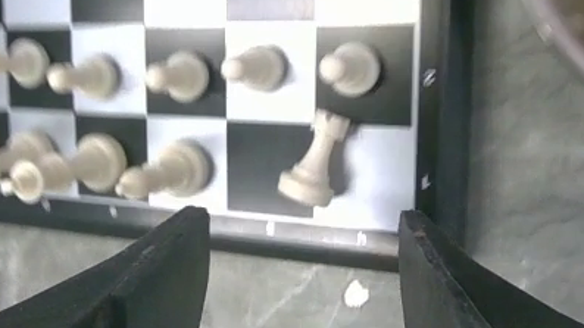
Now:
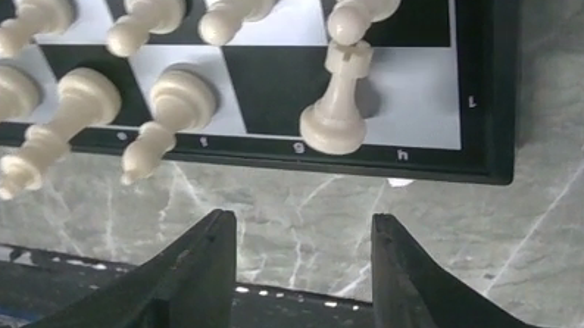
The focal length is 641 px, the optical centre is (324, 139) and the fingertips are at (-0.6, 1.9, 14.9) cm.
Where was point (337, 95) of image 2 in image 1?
[316, 151]
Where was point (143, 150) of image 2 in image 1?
[142, 176]
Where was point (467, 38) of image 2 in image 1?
[425, 121]
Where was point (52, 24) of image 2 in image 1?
[98, 83]
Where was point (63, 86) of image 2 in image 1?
[84, 141]
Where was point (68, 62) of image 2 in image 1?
[93, 130]
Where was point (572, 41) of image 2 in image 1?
[511, 152]
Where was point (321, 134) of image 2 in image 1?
[298, 183]
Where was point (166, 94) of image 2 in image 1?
[170, 151]
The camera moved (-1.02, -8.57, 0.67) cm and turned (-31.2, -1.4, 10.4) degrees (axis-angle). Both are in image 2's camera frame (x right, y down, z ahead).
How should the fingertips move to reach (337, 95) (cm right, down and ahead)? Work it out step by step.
Match in image 1: (316, 151)
Lens distortion: small
With the camera's turn undone = (316, 151) rotated by (31.2, 1.4, -10.4) degrees = (299, -231)
Disparity in y = -231 - 95 = -326 px
Pixels from centre = -231 - 139 = -370 px
Depth = (focal length * move down - pixels from centre * move ahead) / disparity = (641 * (-8.57) - (-370) * 0.67) / (-326) = (-5493.37 - (-247.9)) / (-326) = -5245.47 / (-326) = 16.1 cm
Right of the camera = (x - centre x) * depth / focal length = (337 - 324) * 16.1 / 641 = 0.3 cm
Down from the camera = (y - centre y) * depth / focal length = (95 - 139) * 16.1 / 641 = -1.1 cm
From the fingertips = (right, down, depth) - fingertips = (0.3, -1.1, 16.1) - (-0.6, 1.9, 14.9) = (0.9, -3.0, 1.2) cm
Between the fingers? no
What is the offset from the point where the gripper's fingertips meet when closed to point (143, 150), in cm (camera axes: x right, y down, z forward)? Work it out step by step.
Match in image 1: (142, 176)
Lens distortion: small
With the camera's turn undone = (142, 176) rotated by (31.2, 1.4, -10.4) degrees = (116, -160)
Disparity in y = -160 - 150 = -310 px
Pixels from centre = -160 - 139 = -299 px
Depth = (focal length * move down - pixels from centre * move ahead) / disparity = (641 * (-8.57) - (-299) * 0.67) / (-310) = (-5493.37 - (-200.33)) / (-310) = -5293.04 / (-310) = 17.1 cm
Right of the camera = (x - centre x) * depth / focal length = (143 - 324) * 17.1 / 641 = -4.8 cm
Down from the camera = (y - centre y) * depth / focal length = (150 - 139) * 17.1 / 641 = 0.3 cm
From the fingertips = (right, down, depth) - fingertips = (-4.8, 0.3, 17.1) - (-0.6, 1.9, 14.9) = (-4.2, -1.6, 2.2) cm
Between the fingers? no
